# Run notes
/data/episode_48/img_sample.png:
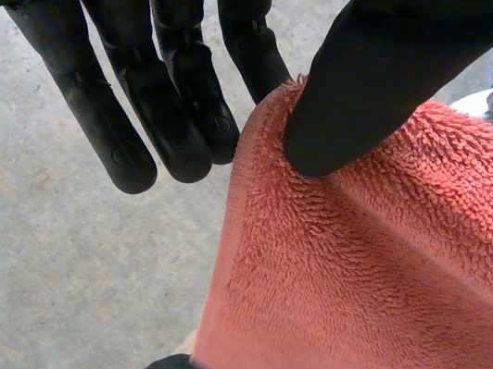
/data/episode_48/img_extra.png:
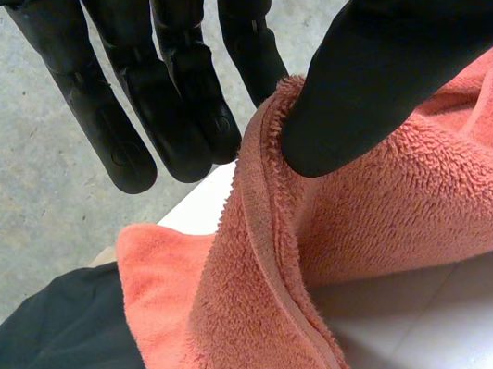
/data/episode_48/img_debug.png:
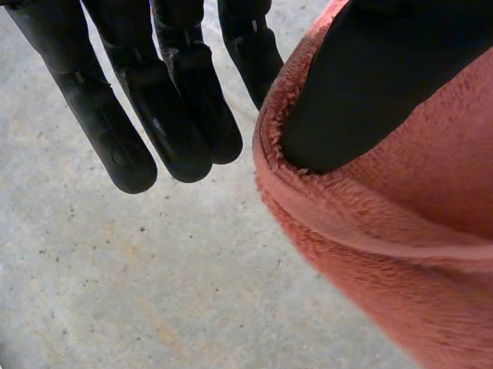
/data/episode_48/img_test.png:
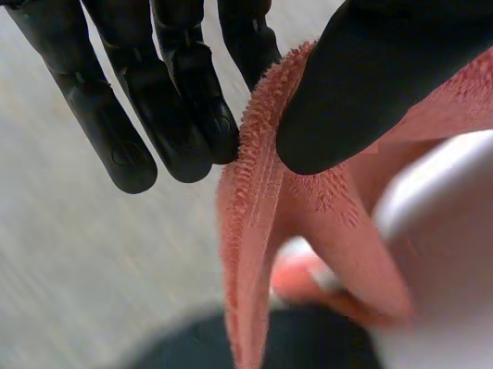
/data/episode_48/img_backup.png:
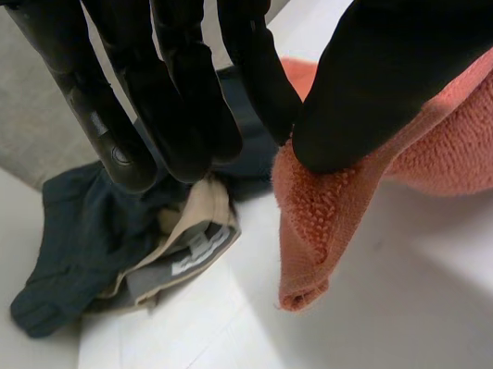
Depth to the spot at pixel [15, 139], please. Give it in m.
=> 0.662
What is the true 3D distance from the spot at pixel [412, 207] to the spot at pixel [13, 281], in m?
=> 0.460
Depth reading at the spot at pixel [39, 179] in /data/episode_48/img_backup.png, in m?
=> 0.699
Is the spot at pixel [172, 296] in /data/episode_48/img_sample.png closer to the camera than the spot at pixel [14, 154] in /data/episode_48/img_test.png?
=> No.
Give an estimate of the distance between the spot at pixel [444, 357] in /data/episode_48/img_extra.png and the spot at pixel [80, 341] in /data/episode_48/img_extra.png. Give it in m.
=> 0.287
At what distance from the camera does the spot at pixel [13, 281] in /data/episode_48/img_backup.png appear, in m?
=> 0.439
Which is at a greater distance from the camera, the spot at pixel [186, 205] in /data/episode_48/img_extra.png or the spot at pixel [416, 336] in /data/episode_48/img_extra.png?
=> spot at pixel [186, 205] in /data/episode_48/img_extra.png
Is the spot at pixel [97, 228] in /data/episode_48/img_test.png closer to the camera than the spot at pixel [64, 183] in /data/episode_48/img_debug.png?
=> Yes.
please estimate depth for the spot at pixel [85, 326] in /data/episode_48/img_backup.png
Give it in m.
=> 0.441
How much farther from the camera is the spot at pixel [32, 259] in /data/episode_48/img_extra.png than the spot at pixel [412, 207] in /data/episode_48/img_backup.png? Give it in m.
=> 0.378
